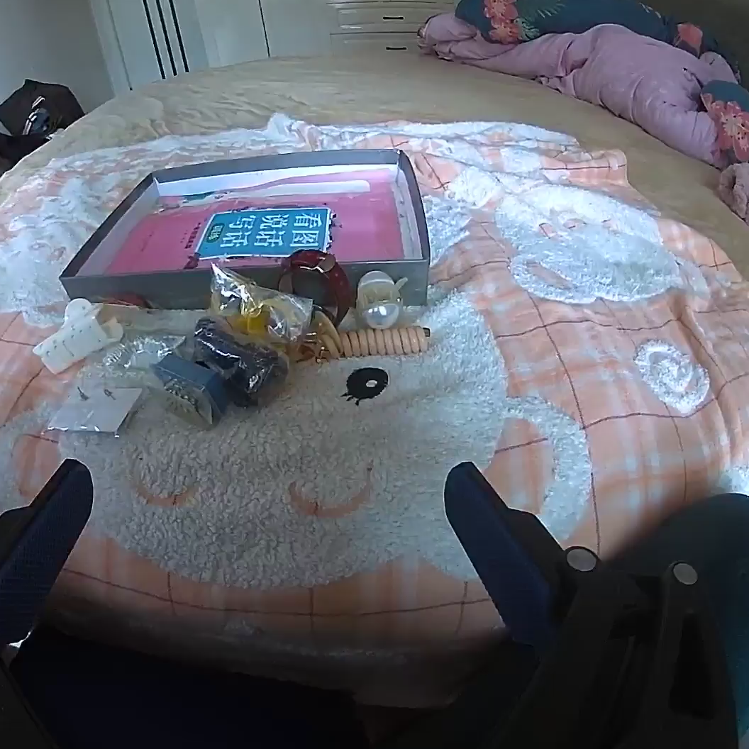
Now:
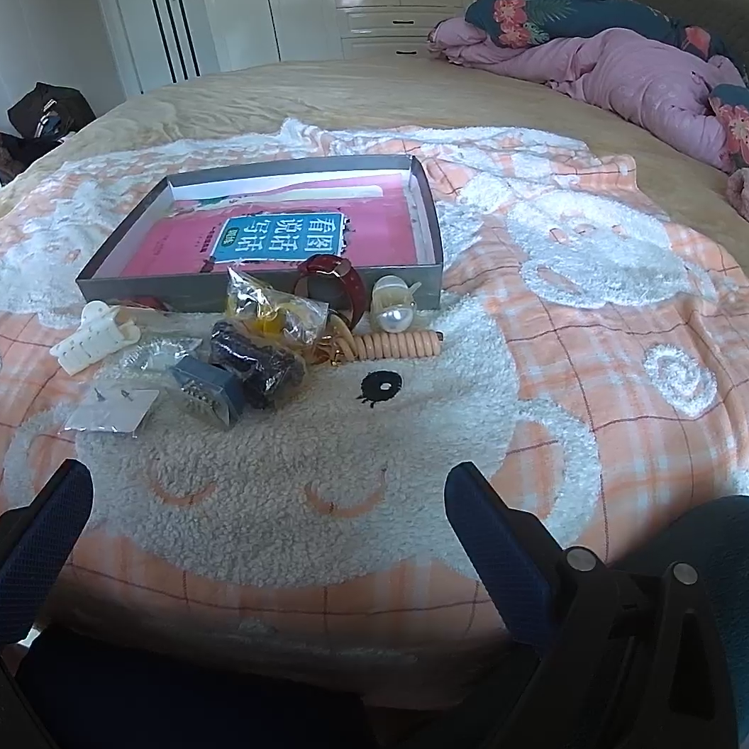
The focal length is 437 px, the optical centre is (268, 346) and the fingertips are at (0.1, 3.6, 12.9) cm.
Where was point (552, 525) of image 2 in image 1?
[546, 524]
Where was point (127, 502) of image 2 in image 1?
[110, 502]
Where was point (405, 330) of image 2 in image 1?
[391, 326]
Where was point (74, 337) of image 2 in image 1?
[57, 336]
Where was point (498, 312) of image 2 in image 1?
[487, 308]
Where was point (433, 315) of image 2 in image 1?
[420, 311]
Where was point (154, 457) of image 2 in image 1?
[137, 456]
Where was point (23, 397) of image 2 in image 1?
[8, 397]
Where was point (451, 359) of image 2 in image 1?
[438, 355]
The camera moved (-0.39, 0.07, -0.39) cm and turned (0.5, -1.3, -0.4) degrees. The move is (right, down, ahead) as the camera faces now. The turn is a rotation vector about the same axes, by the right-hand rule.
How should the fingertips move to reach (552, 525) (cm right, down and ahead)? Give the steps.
In image 1: (546, 524)
Lens distortion: too large to triangulate
Estimated depth: about 17.5 cm
Right of the camera: about 14.6 cm
Down from the camera: about 9.2 cm
Offset = (right, down, depth) - fingertips = (14.6, 9.2, 17.5) - (0.1, 3.6, 12.9) = (14.5, 5.6, 4.6) cm
Is that point where the fingertips would close? no
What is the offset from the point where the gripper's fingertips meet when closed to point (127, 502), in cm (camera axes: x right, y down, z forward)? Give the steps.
In image 1: (110, 502)
Lens distortion: too large to triangulate
Estimated depth: about 23.6 cm
Right of the camera: about -8.3 cm
Down from the camera: about 9.2 cm
Offset = (right, down, depth) - fingertips = (-8.3, 9.2, 23.6) - (0.1, 3.6, 12.9) = (-8.4, 5.6, 10.7) cm
Is that point where the fingertips would close? no
